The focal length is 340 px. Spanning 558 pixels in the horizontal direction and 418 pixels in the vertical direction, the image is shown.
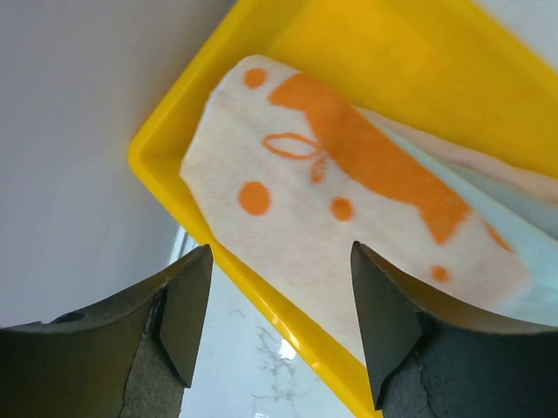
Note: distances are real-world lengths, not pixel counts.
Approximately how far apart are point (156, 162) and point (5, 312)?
0.495ft

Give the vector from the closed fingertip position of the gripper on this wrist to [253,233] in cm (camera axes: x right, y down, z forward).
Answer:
(-2.2, -0.1, 11.2)

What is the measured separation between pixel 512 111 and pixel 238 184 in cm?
20.2

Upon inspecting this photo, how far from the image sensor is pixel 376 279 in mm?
111

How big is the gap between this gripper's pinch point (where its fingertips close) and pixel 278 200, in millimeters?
103

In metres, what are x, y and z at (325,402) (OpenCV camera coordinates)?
(0.040, 0.184, 0.323)

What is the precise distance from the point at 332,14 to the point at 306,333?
256 millimetres

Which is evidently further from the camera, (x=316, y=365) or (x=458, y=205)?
(x=316, y=365)

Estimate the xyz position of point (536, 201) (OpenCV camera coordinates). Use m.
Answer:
(0.165, -0.006, 0.221)

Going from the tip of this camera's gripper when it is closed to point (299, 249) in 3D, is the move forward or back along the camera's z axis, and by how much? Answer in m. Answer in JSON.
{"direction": "forward", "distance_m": 0.101}

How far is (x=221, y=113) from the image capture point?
25.9 cm

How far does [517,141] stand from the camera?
0.811 feet

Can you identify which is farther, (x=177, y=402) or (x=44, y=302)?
(x=44, y=302)

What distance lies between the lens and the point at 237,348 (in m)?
0.343

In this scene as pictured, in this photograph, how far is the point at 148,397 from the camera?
81 mm

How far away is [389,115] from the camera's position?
0.277 metres

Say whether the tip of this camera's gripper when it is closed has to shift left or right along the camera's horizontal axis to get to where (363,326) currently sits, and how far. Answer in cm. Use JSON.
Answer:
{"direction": "right", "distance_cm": 3.2}

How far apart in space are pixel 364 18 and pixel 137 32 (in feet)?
0.576

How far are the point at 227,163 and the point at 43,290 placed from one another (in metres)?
0.172

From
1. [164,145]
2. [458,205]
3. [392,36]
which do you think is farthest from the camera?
[164,145]

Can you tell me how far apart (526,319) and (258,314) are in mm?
217

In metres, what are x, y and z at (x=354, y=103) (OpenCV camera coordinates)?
(0.059, -0.090, 0.286)

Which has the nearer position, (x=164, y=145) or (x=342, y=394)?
(x=342, y=394)

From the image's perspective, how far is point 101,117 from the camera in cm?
25.2

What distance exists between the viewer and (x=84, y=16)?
0.210 metres

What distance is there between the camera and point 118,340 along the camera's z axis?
0.217 ft

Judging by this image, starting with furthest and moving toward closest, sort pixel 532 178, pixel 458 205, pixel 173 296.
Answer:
pixel 532 178 > pixel 458 205 > pixel 173 296
